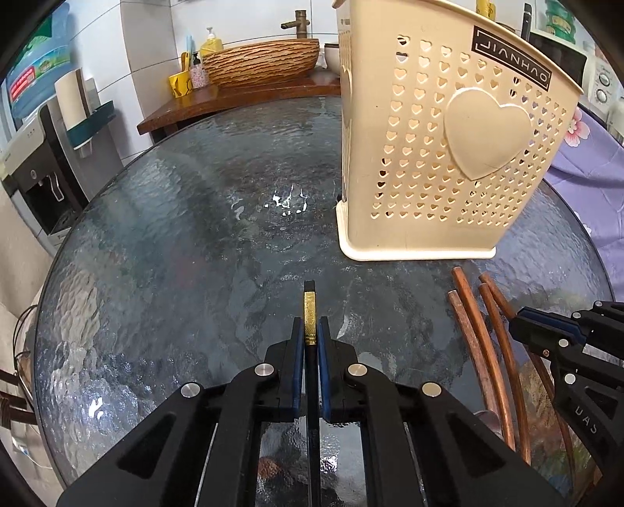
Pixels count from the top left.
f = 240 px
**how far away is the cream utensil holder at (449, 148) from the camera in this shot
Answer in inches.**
3.5 inches

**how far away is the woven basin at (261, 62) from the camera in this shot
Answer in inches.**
18.5 inches

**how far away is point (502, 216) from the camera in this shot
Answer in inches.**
4.8 inches

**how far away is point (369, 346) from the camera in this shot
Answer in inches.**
5.0 inches

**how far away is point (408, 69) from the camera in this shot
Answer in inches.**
2.4 inches

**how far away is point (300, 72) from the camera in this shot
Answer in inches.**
21.9 inches

